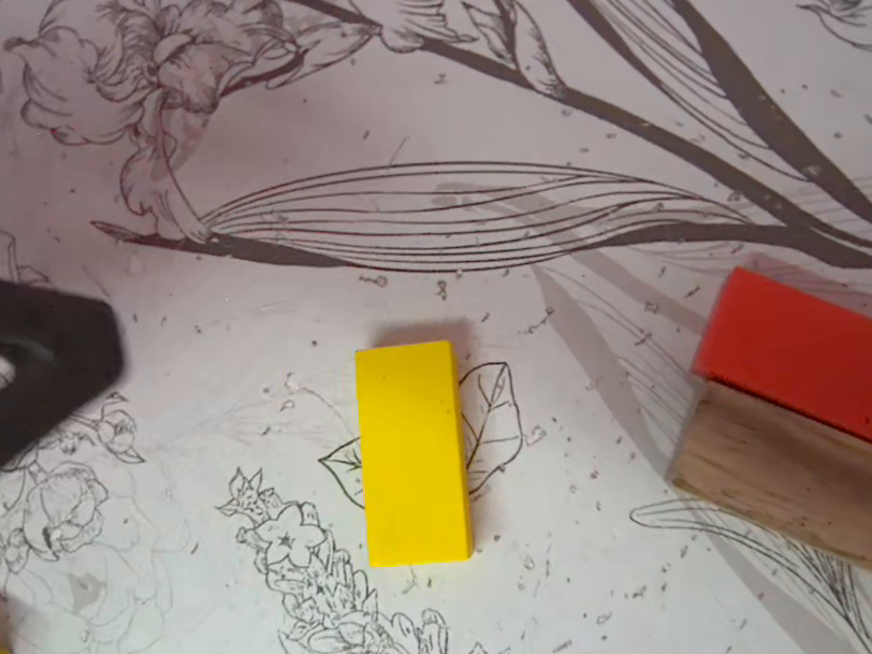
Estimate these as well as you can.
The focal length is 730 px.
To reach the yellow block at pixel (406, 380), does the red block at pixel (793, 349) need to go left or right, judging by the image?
left

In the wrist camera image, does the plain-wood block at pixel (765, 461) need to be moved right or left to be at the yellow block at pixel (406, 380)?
left

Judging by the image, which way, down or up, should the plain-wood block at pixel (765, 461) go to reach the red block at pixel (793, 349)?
up

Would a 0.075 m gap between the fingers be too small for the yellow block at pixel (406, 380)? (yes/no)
no

